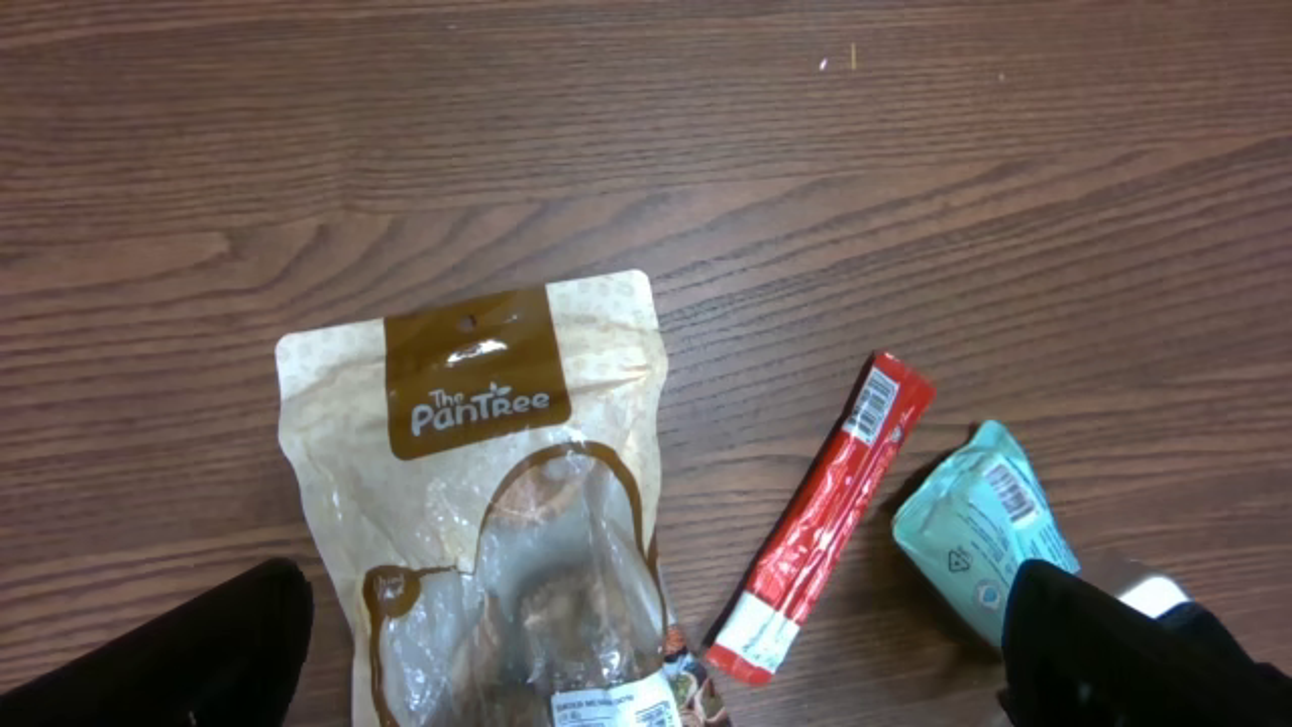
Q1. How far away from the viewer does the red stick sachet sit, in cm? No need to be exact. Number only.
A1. 29

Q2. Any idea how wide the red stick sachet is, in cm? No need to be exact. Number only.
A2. 3

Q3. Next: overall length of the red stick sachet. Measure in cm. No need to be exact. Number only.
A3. 16

